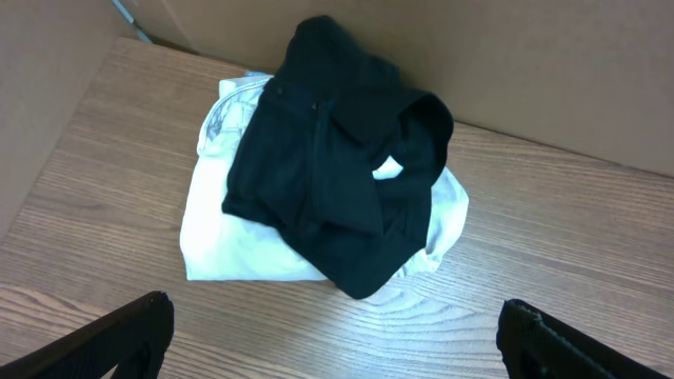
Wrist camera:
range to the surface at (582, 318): 17.0 inches.
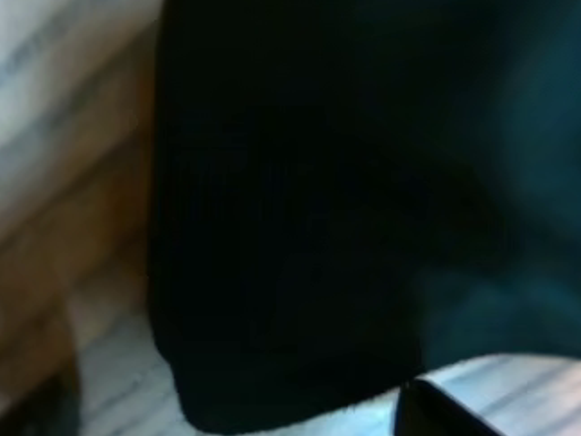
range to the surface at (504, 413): 4.4 inches.
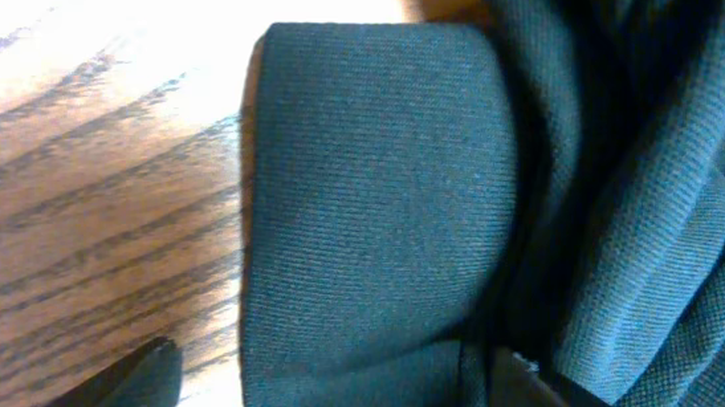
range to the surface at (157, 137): 3.5 inches.
